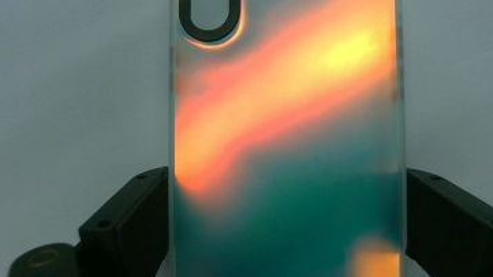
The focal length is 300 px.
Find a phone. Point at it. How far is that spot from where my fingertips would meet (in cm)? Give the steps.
Where the fingertips would meet: at (284, 183), depth ≈ 11.4 cm
Phone: at (287, 171), depth ≈ 8.4 cm
Ahead = object depth - fingertip depth = 8.4 - 11.4 = -3.0 cm
Right of the fingertips ≈ -0.2 cm
Down from the fingertips ≈ -0.5 cm
Straight-line distance = √(ahead² + right² + down²) = √((-3.0)² + (-0.2)² + (-0.5)²) = 3.0 cm
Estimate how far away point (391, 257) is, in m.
0.086
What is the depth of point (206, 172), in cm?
8.5
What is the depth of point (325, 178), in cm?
8.4
